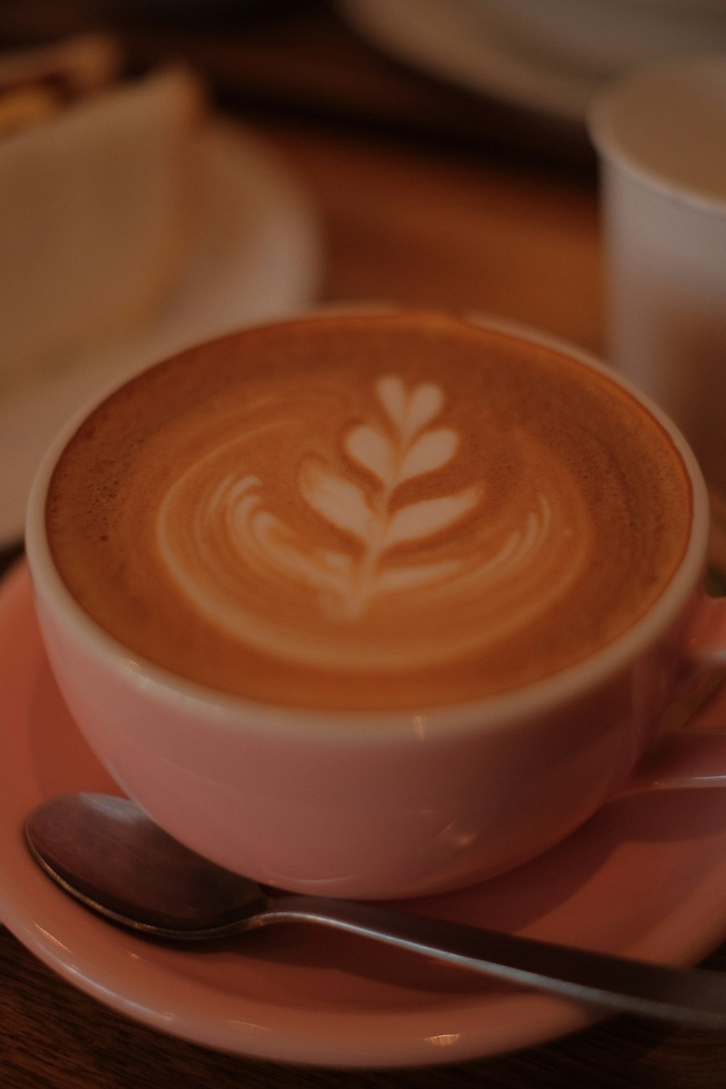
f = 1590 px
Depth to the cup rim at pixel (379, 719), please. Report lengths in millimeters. 207 mm
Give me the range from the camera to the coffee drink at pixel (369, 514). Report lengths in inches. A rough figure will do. 10 in
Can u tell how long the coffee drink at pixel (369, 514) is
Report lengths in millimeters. 97 mm
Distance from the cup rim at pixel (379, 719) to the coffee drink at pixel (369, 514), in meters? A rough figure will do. 0.05 m
